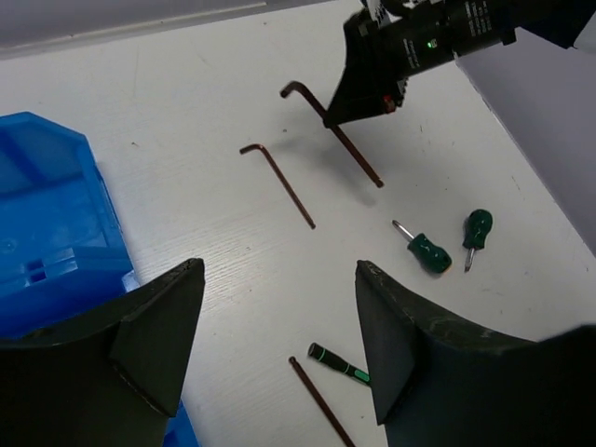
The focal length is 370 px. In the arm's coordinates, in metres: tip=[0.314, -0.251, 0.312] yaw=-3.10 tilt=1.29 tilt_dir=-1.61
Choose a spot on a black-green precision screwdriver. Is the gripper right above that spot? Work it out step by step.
Black-green precision screwdriver: at (323, 356)
Where the gripper would land: (215, 339)
Offset right in the picture ≈ 0.123 m
Offset up in the picture ≈ -0.017 m
Picture right, in the arm's axes = (cos(yaw), sin(yaw)) = (cos(-3.10), sin(-3.10)) = (-0.999, -0.042)
Picture up, in the arm's axes = (-sin(yaw), cos(yaw)) = (0.042, -0.999)
Move = offset right × picture right + offset up × picture up = 0.123 × (-0.999, -0.042) + (-0.017) × (0.042, -0.999) = (-0.124, 0.012) m
New position = tip + move = (0.314, -0.251) + (-0.124, 0.012) = (0.190, -0.239) m
Distance to move = √((-0.124)² + 0.012²) = 0.125 m
Lined up (within 0.02 m)? 0.125 ≥ 0.02, so no
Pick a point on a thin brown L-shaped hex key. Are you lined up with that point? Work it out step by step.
Thin brown L-shaped hex key: at (360, 158)
Where the gripper would land: (215, 339)
Offset right in the picture ≈ 0.170 m
Offset up in the picture ≈ 0.234 m
Picture right, in the arm's axes = (cos(yaw), sin(yaw)) = (cos(-3.10), sin(-3.10)) = (-0.999, -0.042)
Picture up, in the arm's axes = (-sin(yaw), cos(yaw)) = (0.042, -0.999)
Move = offset right × picture right + offset up × picture up = 0.170 × (-0.999, -0.042) + 0.234 × (0.042, -0.999) = (-0.160, -0.241) m
New position = tip + move = (0.314, -0.251) + (-0.160, -0.241) = (0.154, -0.492) m
Distance to move = √((-0.160)² + (-0.241)²) = 0.289 m
Lined up (within 0.02 m)? 0.289 ≥ 0.02, so no
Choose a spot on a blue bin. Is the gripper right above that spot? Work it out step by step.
Blue bin: at (65, 260)
Where the gripper would land: (215, 339)
Offset right in the picture ≈ -0.139 m
Offset up in the picture ≈ 0.050 m
Picture right, in the arm's axes = (cos(yaw), sin(yaw)) = (cos(-3.10), sin(-3.10)) = (-0.999, -0.042)
Picture up, in the arm's axes = (-sin(yaw), cos(yaw)) = (0.042, -0.999)
Move = offset right × picture right + offset up × picture up = -0.139 × (-0.999, -0.042) + 0.050 × (0.042, -0.999) = (0.141, -0.044) m
New position = tip + move = (0.314, -0.251) + (0.141, -0.044) = (0.455, -0.295) m
Distance to move = √(0.141² + (-0.044)²) = 0.148 m
Lined up (within 0.02 m)? 0.148 ≥ 0.02, so no
